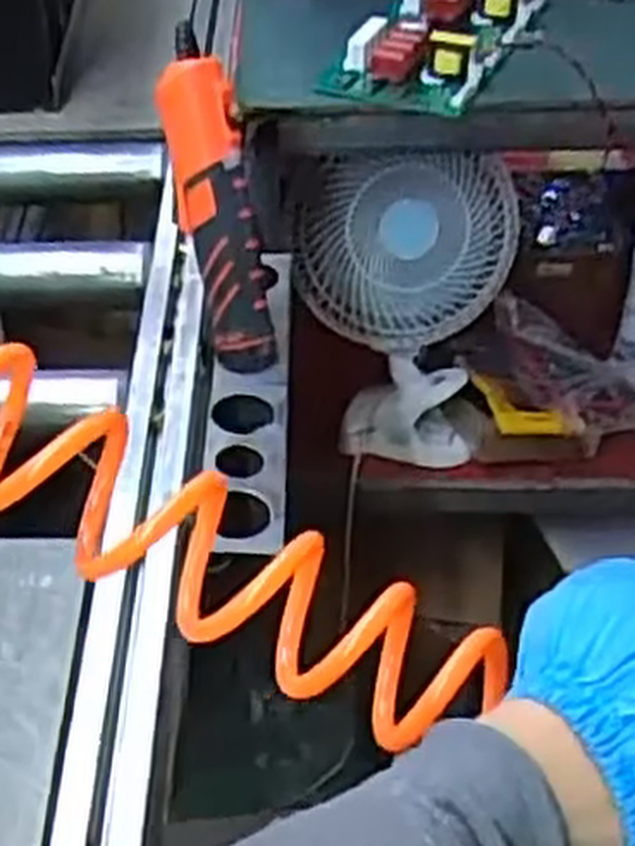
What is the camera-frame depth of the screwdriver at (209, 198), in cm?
75.0
